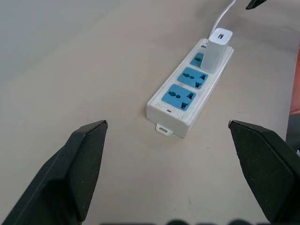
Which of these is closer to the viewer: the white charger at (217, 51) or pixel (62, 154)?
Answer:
pixel (62, 154)
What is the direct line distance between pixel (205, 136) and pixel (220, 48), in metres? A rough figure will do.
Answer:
0.11 metres
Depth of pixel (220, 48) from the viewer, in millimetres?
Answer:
228 millimetres
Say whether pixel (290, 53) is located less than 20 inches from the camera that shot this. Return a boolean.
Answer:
true
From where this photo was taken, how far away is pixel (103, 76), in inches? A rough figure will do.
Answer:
12 inches
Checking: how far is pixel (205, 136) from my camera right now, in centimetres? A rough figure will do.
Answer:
24 centimetres
